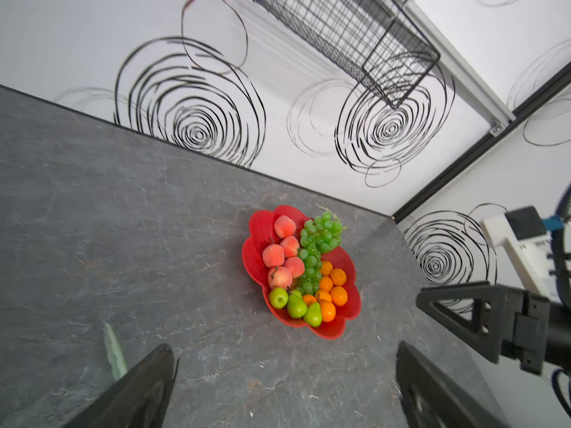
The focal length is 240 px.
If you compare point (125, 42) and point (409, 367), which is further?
point (125, 42)

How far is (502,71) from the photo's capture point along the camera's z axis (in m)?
0.578

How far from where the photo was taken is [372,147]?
2.276ft

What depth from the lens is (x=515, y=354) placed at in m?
0.225

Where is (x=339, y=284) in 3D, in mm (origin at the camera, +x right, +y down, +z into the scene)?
(105, 129, 468)

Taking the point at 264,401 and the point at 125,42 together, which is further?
the point at 125,42

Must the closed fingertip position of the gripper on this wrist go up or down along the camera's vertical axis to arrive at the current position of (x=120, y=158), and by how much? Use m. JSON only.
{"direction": "up", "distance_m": 0.144}

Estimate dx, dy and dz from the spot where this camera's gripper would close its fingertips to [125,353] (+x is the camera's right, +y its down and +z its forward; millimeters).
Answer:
(-183, 98, 178)

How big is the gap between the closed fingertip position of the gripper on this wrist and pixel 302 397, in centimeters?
31.8

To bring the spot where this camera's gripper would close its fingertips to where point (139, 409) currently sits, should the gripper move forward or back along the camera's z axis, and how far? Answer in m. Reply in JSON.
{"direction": "back", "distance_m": 0.021}

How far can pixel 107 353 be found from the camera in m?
0.264

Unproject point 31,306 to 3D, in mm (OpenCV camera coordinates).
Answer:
(-273, 93, 257)

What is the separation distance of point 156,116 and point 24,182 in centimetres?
25.8

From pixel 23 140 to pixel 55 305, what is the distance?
0.260 m

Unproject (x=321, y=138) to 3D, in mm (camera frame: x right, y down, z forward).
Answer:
(95, -189, 642)

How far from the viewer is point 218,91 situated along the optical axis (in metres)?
0.514

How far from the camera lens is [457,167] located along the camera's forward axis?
0.775 meters

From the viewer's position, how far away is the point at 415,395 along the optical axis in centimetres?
8.0

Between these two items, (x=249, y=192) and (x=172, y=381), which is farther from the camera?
(x=249, y=192)

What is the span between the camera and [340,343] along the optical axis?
435mm

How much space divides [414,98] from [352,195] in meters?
0.315

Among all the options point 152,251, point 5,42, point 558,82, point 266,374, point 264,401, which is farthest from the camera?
point 558,82

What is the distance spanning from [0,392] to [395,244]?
844 mm

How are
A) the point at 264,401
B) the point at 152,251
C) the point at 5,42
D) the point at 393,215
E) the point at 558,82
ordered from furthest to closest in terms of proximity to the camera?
the point at 393,215, the point at 558,82, the point at 5,42, the point at 152,251, the point at 264,401

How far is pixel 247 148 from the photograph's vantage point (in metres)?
0.619

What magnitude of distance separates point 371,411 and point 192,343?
0.306 metres

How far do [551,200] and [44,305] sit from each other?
1007 millimetres
